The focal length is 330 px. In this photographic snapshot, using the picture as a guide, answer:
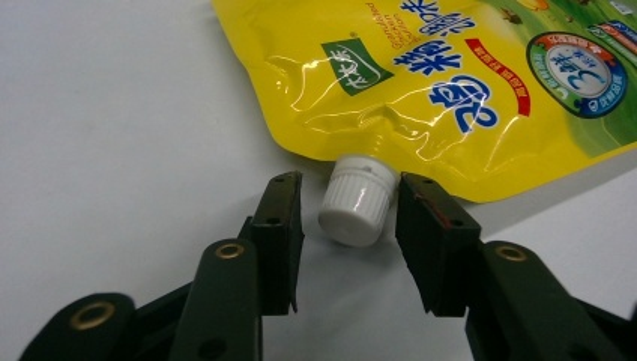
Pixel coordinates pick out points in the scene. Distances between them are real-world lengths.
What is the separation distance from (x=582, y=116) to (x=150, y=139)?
170 mm

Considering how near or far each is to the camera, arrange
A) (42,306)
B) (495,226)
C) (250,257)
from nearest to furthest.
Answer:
1. (250,257)
2. (42,306)
3. (495,226)

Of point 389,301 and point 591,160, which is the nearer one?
point 389,301

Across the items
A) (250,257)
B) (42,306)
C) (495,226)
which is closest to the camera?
(250,257)

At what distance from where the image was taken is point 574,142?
12.6 centimetres

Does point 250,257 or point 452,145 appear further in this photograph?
point 452,145

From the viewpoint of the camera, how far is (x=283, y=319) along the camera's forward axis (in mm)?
101

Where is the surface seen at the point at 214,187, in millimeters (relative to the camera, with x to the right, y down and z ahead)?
(-39, 2, 121)

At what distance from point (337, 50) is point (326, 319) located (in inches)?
4.20

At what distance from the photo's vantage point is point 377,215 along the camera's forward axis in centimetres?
8.9

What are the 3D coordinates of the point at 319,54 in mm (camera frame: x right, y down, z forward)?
(0, -53, 138)

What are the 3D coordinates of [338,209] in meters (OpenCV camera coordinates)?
(0.006, 0.009, 0.099)

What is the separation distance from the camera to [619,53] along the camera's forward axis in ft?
0.454

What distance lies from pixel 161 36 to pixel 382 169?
13.3 centimetres

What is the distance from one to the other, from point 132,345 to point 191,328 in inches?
0.57

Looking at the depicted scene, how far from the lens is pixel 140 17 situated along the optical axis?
0.164 meters

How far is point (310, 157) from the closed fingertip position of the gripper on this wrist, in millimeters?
21

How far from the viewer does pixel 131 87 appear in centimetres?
14.1

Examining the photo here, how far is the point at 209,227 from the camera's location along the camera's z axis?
113 millimetres

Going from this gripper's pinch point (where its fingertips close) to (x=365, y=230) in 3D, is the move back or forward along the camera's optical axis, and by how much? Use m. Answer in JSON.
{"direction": "back", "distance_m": 0.021}

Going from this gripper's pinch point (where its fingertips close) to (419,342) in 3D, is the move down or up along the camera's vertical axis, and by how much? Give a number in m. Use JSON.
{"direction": "down", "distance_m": 0.042}

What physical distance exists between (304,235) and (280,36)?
0.088 meters

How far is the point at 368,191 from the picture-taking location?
9.6 centimetres

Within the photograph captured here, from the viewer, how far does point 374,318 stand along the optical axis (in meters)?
0.103

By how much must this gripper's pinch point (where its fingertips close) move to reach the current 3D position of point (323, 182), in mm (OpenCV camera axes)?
(-8, -7, 12)

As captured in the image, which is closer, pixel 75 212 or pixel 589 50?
pixel 75 212

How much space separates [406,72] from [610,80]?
0.277ft
